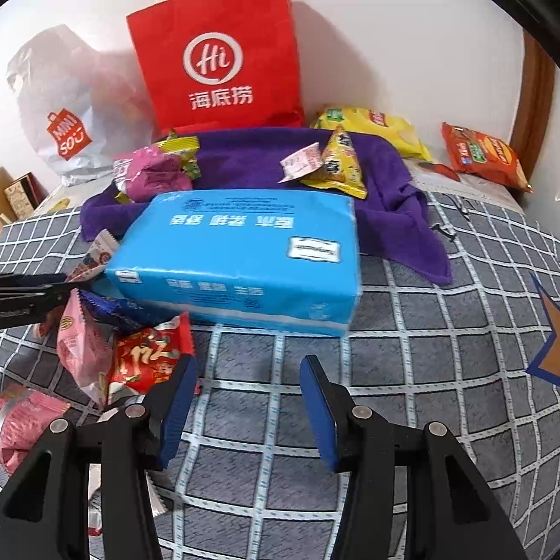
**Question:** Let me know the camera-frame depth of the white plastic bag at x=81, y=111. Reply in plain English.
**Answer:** It's 0.283 m away.

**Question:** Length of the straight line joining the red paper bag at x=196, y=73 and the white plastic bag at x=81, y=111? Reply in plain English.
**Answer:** Around 0.192 m.

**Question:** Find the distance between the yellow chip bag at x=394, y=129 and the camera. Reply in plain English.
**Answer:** About 0.301 m from the camera.

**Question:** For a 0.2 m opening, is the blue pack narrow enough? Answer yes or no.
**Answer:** yes

